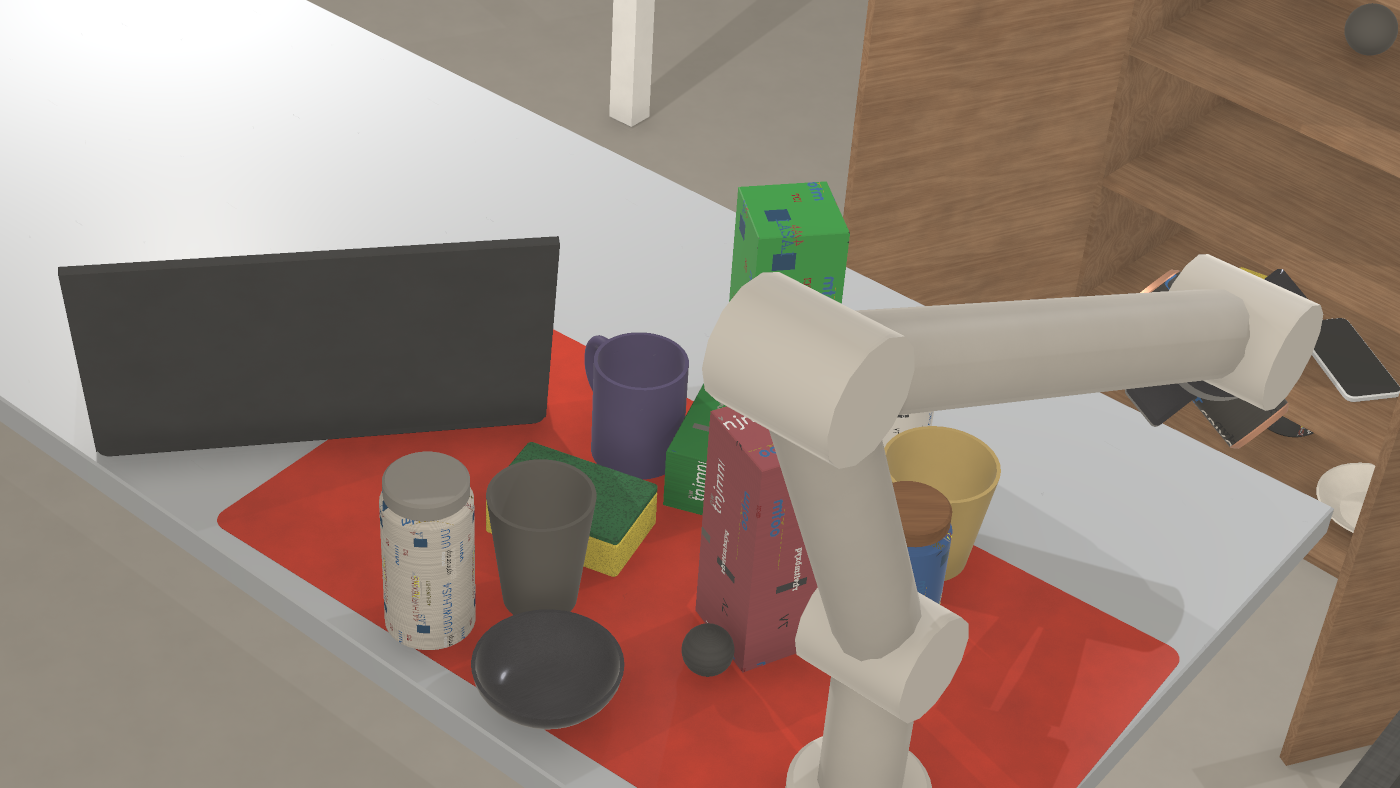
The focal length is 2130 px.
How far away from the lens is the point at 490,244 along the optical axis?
1535 millimetres

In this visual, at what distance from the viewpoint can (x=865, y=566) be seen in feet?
3.886

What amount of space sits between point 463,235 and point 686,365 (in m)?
0.368

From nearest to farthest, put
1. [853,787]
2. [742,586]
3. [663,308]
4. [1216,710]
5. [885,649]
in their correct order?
[885,649] < [853,787] < [742,586] < [663,308] < [1216,710]

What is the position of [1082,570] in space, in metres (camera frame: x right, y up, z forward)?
(0.291, -0.134, 1.620)

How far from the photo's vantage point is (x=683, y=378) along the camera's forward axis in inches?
64.43

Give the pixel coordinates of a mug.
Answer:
(635, 413)

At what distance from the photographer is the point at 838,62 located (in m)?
3.501

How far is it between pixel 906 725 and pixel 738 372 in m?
0.372

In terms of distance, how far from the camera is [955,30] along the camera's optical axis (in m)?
2.334

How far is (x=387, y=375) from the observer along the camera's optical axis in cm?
163.5

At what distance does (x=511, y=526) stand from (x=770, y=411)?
0.464m

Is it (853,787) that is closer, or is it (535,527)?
(853,787)

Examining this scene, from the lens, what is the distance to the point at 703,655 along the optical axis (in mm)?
1486

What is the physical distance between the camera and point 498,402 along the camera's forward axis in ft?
5.539

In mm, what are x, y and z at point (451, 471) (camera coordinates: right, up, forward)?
(-170, -53, 1456)

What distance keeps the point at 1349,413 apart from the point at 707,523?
1278 millimetres

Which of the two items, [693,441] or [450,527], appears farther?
[693,441]

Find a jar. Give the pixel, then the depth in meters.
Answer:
(428, 550), 1.448 meters
